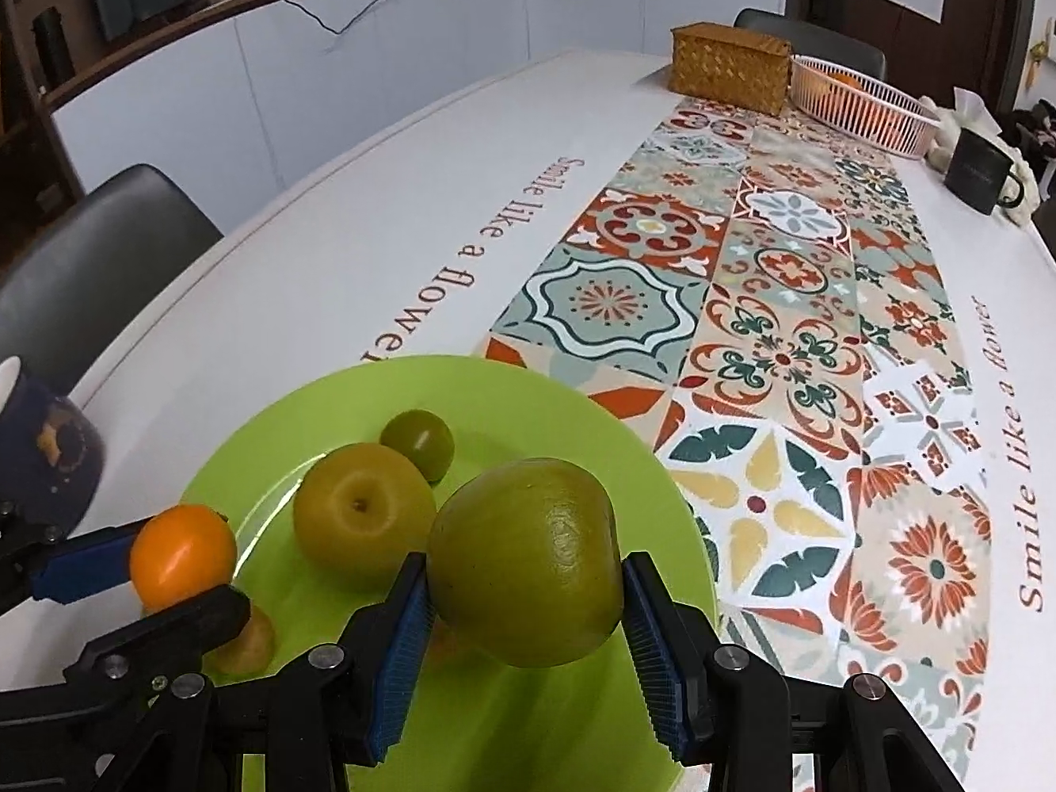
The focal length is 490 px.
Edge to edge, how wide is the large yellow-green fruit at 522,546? About 0.042 m
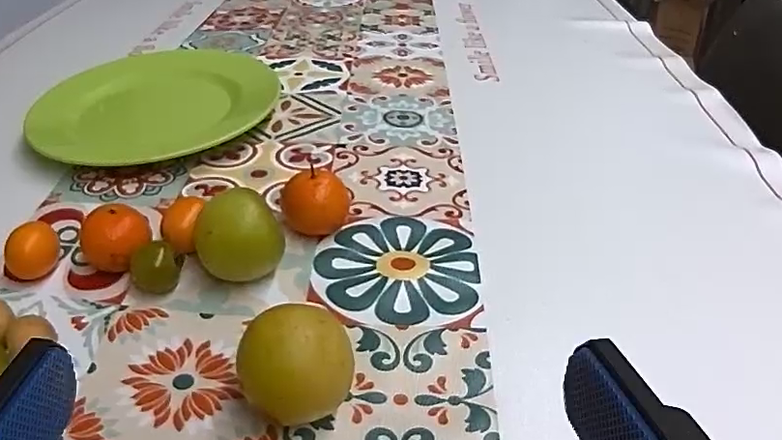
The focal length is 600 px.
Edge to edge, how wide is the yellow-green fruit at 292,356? About 0.046 m
